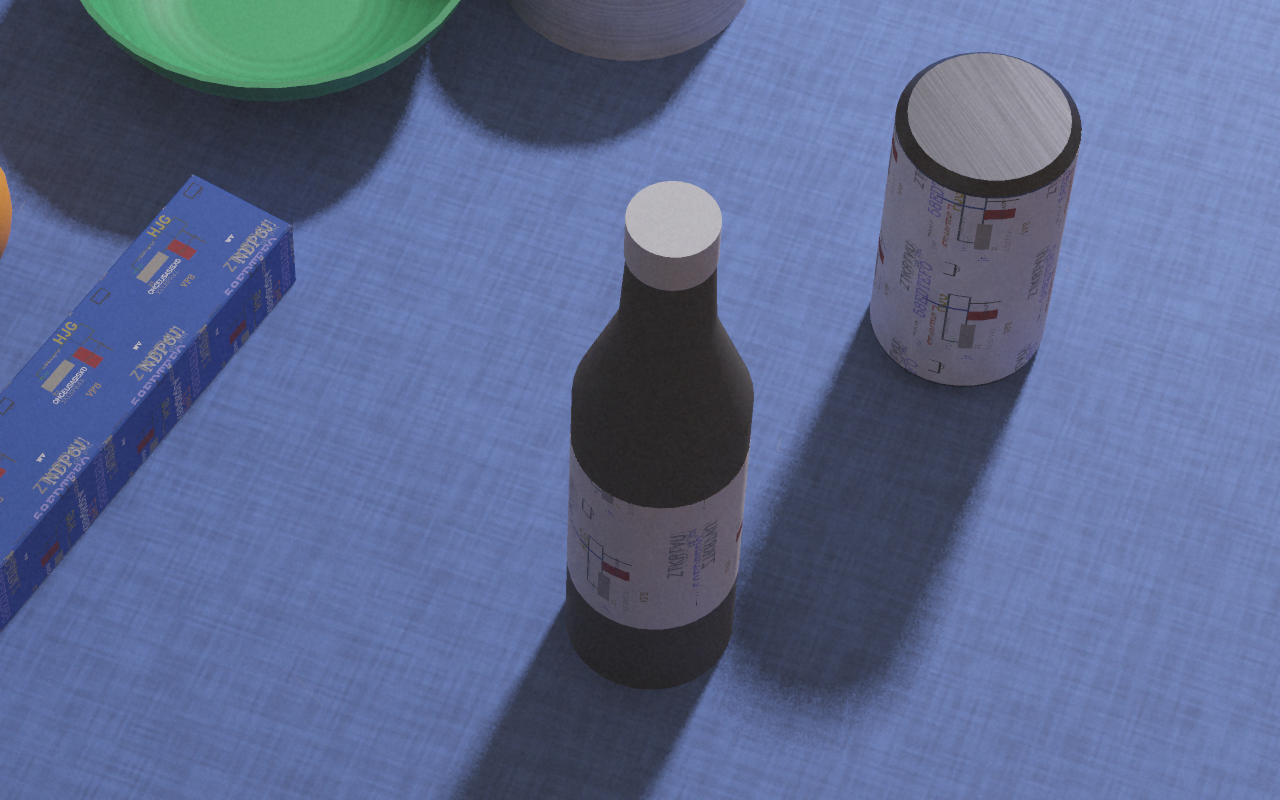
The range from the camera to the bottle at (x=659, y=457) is 1.27 m.
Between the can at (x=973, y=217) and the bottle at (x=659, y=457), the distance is 0.18 m.
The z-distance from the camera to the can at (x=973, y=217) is 1.38 m.
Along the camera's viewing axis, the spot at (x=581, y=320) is 1.48 m out.
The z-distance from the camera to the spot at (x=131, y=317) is 1.43 m.
